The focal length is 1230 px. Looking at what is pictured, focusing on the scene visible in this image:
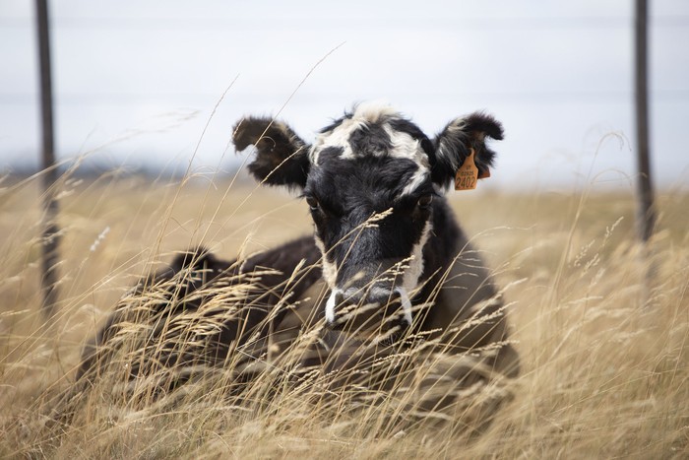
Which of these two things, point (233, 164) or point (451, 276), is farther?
point (233, 164)

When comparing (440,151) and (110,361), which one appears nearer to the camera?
(110,361)

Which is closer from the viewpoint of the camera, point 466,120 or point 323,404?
point 323,404

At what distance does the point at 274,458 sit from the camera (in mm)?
4992

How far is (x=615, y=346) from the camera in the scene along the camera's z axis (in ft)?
24.0

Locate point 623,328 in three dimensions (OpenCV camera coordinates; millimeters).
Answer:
(1941, 685, 8555)

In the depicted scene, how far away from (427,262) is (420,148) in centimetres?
76

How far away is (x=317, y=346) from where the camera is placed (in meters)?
6.94

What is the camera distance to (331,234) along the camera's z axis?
677 centimetres

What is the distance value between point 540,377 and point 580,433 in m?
0.98

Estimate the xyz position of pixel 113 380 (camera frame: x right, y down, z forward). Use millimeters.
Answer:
(-1093, 713, 5824)

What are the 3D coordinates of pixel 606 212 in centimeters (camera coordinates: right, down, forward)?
(433, -29, 2028)

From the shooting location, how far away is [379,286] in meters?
5.88

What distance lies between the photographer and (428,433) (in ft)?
19.2

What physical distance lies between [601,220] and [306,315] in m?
12.3

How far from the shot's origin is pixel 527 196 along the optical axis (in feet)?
51.1

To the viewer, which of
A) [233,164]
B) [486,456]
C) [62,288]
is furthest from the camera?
[233,164]

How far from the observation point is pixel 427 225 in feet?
23.4

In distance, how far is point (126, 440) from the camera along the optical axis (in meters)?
5.10

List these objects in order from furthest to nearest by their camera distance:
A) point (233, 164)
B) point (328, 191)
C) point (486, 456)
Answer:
point (233, 164) → point (328, 191) → point (486, 456)

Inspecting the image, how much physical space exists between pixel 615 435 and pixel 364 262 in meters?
1.53

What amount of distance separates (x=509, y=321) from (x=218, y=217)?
362 inches

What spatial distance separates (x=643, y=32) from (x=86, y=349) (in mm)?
6188
